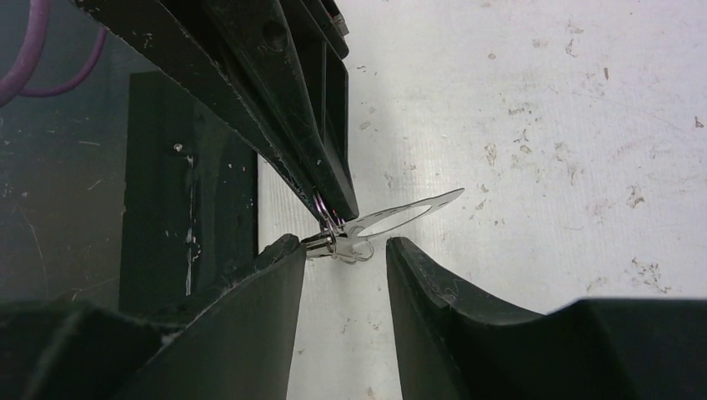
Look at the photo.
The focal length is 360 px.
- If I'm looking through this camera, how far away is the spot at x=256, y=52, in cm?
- 12.2 cm.
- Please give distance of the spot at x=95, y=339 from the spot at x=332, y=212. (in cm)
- 12.3 cm.
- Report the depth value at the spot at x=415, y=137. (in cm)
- 35.1 cm.
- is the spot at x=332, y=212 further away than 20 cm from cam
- No.
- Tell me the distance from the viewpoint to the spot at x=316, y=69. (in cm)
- 15.6 cm.
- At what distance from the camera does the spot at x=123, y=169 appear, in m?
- 0.368 m.
